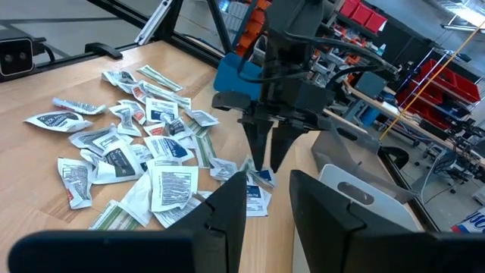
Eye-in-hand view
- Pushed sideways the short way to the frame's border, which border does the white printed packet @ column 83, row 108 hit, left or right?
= left
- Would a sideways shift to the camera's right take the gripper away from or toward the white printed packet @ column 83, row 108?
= away from
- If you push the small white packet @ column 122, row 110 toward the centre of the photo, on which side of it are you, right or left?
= left
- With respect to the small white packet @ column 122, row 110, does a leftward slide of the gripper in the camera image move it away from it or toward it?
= toward it
